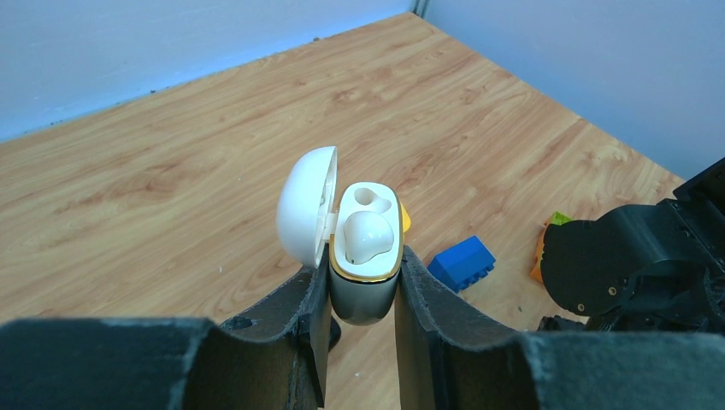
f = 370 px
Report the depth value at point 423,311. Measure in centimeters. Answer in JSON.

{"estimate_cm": 8.6}

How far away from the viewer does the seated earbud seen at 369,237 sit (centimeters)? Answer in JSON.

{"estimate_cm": 10.8}

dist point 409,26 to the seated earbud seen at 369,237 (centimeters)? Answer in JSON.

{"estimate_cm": 81.1}

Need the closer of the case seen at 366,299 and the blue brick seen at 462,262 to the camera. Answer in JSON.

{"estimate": "case"}

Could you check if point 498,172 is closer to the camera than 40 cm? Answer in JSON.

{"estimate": false}

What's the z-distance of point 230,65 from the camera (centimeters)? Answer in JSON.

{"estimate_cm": 60.3}

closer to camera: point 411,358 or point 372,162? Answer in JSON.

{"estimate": "point 411,358"}

